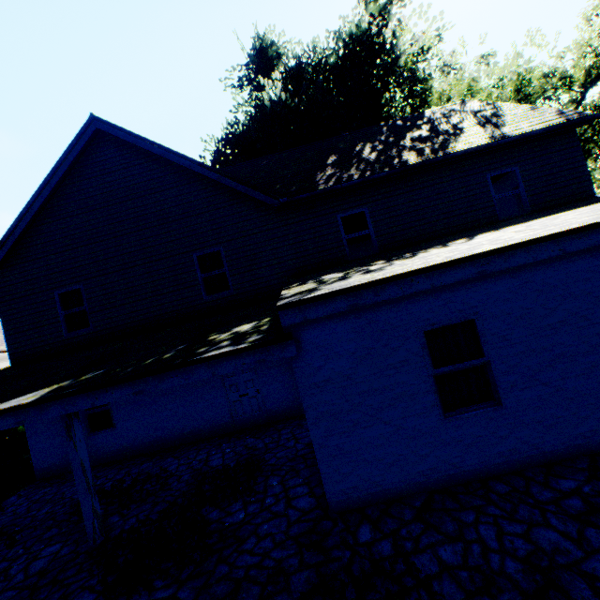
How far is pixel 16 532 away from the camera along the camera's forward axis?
695 centimetres

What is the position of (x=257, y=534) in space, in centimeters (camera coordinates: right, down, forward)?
(-68, 376, 480)

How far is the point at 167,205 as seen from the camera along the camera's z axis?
10.2m

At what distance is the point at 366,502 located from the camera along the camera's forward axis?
4801mm

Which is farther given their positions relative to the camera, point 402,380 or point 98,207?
point 98,207

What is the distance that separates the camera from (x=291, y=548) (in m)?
4.33

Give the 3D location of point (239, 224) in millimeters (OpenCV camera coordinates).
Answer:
(-2036, -2541, 10102)

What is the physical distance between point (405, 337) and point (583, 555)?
3.00 meters

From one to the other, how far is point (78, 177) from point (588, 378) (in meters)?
14.5

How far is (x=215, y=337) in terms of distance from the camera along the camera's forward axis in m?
5.98

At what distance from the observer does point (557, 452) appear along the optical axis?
4688 mm

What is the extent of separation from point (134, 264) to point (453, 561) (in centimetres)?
1089

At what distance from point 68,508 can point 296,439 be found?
5857mm

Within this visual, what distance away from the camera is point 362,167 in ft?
34.4

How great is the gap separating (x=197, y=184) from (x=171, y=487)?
8965 millimetres

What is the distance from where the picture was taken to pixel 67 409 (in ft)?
16.4

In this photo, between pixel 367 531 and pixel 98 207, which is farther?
pixel 98 207

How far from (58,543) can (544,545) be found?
27.4 ft

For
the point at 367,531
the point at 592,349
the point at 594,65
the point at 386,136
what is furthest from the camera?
the point at 594,65

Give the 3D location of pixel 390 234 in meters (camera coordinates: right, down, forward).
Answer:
(2.98, -2.14, 9.87)

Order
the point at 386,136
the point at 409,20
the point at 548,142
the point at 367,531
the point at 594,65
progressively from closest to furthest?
the point at 367,531 < the point at 548,142 < the point at 386,136 < the point at 594,65 < the point at 409,20

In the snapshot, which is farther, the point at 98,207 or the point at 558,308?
the point at 98,207

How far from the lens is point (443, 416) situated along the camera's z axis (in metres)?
4.77
